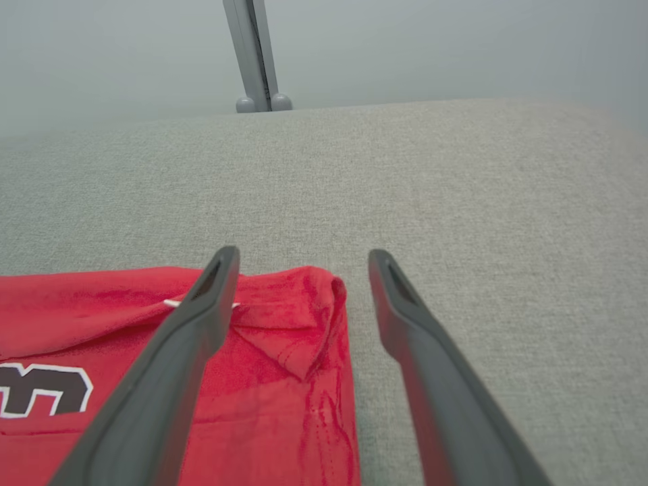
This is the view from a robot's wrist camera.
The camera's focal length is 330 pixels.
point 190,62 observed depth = 0.58 m
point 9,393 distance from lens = 0.16 m
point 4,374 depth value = 0.17 m
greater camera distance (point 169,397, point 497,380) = point 497,380
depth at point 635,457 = 0.15 m
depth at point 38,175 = 0.31 m
